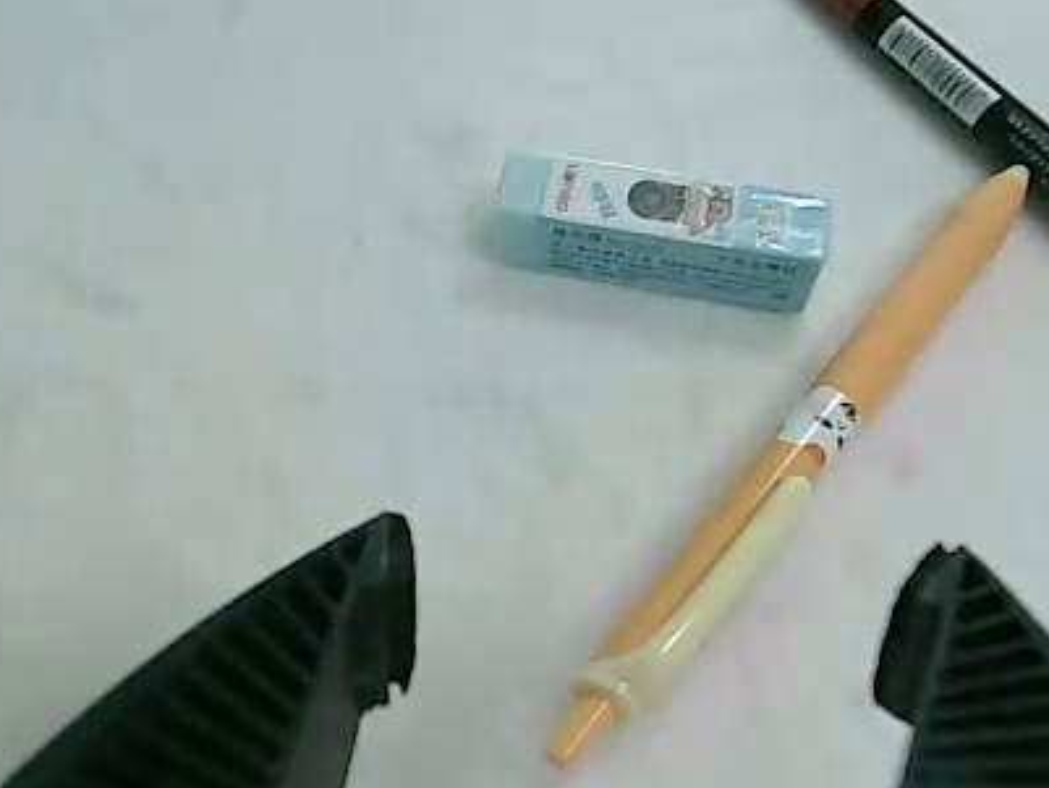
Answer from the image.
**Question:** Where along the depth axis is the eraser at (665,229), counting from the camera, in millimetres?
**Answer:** Looks like 194 millimetres.

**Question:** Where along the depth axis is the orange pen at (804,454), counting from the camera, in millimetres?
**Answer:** Looks like 181 millimetres.

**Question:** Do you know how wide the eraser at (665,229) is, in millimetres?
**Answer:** About 20 millimetres across.

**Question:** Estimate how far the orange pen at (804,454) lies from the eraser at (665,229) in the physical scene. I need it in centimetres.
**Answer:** About 4.4 centimetres apart.

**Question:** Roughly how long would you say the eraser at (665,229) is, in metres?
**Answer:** Looks like 0.055 metres.

